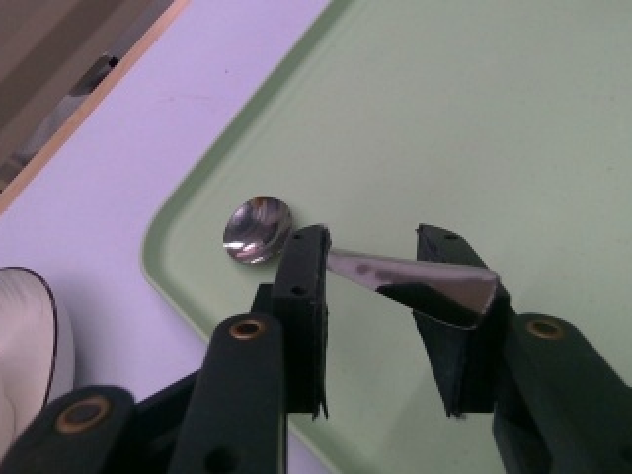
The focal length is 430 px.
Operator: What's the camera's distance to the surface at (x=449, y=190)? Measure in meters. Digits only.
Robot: 0.180
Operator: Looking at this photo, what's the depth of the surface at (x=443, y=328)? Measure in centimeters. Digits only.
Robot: 8.6
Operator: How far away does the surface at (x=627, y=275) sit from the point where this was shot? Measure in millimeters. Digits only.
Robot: 135
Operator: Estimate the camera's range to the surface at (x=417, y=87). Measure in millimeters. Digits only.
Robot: 216
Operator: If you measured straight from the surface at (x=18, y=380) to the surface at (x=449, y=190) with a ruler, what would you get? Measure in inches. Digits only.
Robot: 9.9
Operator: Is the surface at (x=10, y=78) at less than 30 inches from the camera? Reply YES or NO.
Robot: NO.
